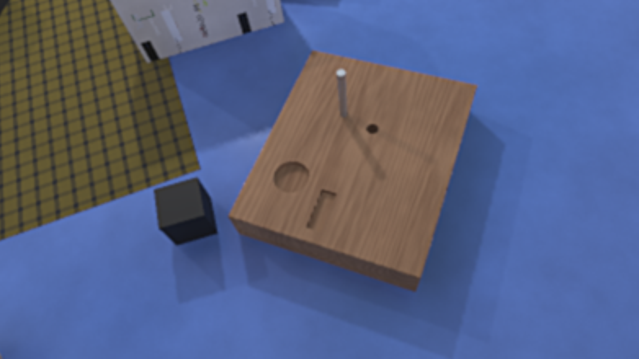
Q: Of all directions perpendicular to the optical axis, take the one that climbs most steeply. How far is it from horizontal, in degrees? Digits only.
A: 31
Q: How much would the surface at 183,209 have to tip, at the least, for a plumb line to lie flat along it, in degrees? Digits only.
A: 90
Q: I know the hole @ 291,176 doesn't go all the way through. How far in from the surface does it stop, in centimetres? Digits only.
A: 0.4
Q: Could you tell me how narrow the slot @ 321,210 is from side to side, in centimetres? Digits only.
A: 1.0
